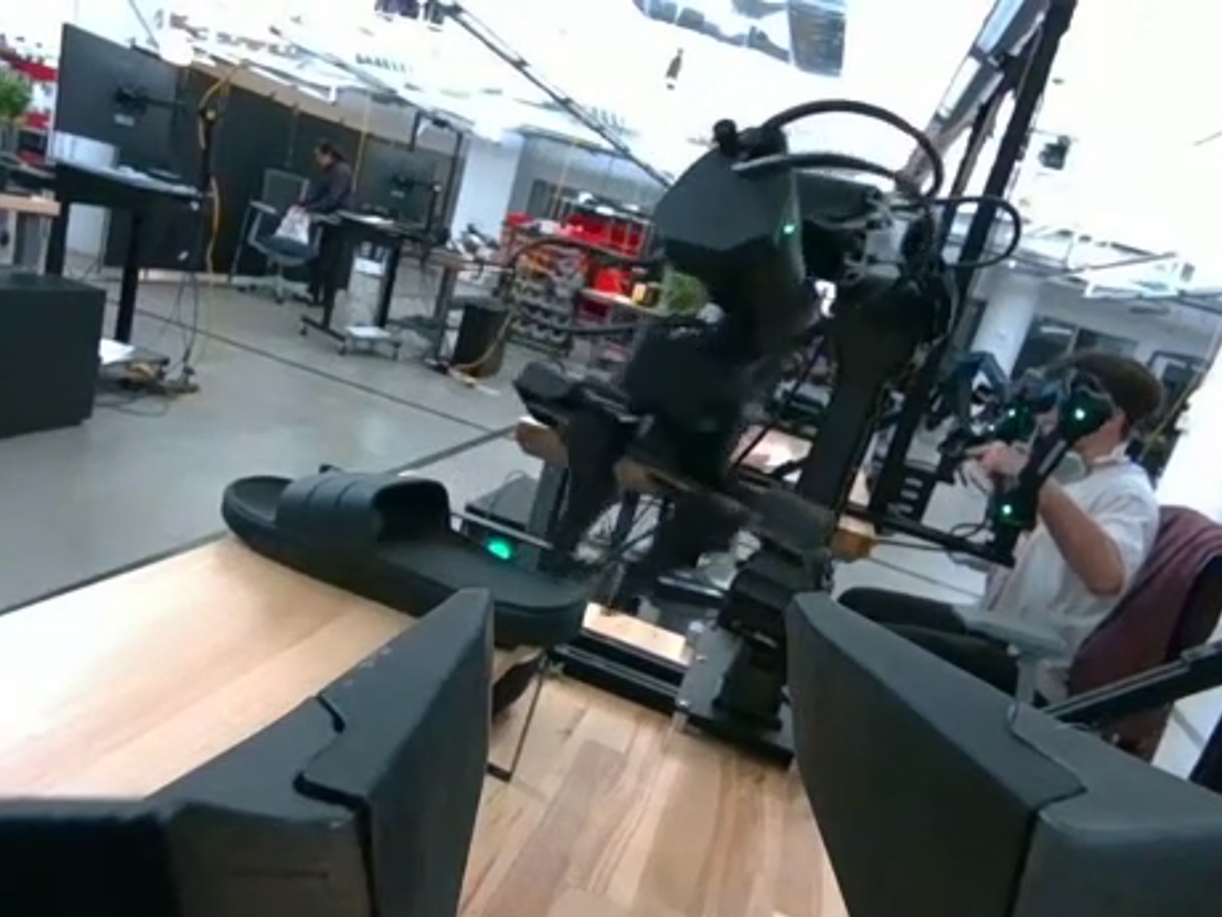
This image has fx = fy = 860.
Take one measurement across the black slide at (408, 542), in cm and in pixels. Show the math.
Physical span: about 23.9 cm
Edge pixels: (240, 481), (586, 608)
Span in pixels = sqrt((586 - 240)^2 + (608 - 481)^2) = 369 px
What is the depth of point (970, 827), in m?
0.07
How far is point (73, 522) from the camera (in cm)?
264.5
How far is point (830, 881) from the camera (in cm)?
61.8
